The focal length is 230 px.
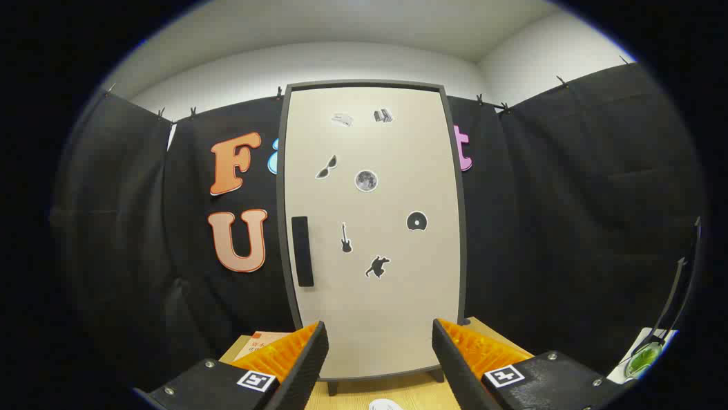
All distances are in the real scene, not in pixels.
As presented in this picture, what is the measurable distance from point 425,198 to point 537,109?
3.366 ft

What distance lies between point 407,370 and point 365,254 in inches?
13.32

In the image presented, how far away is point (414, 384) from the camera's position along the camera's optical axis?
0.411 meters

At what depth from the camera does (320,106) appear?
17.05 inches

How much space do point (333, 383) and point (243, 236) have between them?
785 millimetres

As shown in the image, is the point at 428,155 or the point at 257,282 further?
the point at 257,282

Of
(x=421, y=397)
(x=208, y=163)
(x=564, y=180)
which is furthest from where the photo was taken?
(x=208, y=163)

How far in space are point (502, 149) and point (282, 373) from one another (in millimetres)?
1403

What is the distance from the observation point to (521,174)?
3.251 feet

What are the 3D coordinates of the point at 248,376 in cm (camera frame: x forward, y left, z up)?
(5.8, 5.1, -7.9)

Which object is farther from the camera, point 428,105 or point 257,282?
point 257,282

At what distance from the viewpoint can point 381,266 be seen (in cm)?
40.2

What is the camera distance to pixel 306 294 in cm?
38.2

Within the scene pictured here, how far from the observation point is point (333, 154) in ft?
1.378

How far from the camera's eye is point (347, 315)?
38.4 cm

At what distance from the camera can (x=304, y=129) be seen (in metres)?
0.423

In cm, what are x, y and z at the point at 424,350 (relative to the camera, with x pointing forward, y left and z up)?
(38.6, -13.1, -36.4)

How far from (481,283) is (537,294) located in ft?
1.097

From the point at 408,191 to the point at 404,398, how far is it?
0.582 meters

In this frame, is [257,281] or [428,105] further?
[257,281]

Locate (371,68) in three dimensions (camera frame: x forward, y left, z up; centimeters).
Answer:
(118.4, -3.3, 100.2)

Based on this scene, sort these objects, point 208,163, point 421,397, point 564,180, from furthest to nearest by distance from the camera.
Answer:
point 208,163 > point 564,180 > point 421,397

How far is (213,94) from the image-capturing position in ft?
3.471
